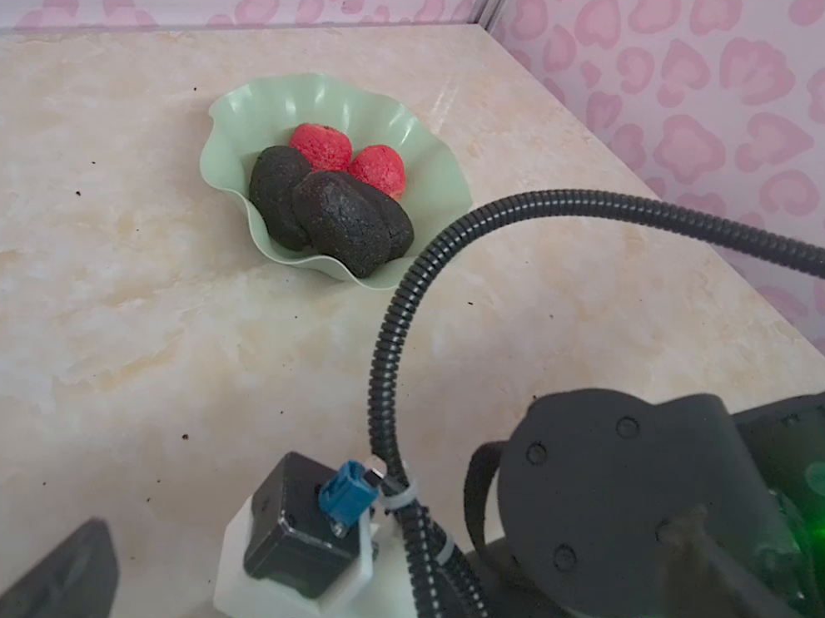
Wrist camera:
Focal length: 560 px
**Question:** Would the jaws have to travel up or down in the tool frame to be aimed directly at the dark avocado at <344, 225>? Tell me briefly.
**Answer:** Move down.

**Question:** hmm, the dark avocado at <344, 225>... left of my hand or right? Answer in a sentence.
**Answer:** The side of the gripper that the dark avocado at <344, 225> is on is the left.

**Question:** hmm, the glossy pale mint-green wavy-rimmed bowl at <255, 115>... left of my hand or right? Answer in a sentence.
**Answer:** The side of the gripper that the glossy pale mint-green wavy-rimmed bowl at <255, 115> is on is the left.

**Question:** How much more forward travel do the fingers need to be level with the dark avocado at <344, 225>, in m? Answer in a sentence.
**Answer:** The axial distance from the jaws to the dark avocado at <344, 225> is 0.296 m.

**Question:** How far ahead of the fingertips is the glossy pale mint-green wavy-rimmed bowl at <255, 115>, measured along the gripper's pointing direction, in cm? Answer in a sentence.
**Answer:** The remaining forward travel before the fingers are even with the glossy pale mint-green wavy-rimmed bowl at <255, 115> is 41.2 cm.

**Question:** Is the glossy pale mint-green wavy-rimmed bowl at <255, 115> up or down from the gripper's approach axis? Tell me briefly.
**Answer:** It's down in the gripper's frame.

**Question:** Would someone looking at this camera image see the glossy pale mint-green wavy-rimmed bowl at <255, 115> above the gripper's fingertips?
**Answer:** Yes.

